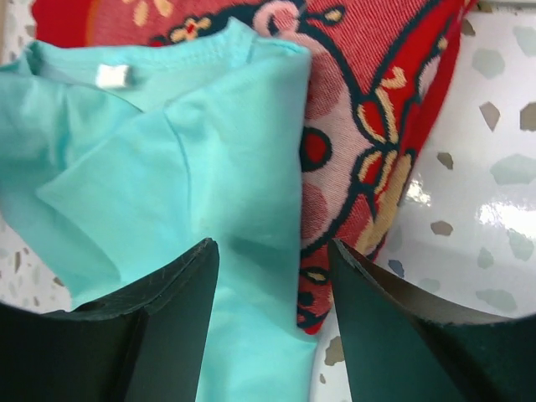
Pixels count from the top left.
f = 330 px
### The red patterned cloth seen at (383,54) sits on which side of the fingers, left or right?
right

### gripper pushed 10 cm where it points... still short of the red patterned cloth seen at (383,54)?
no

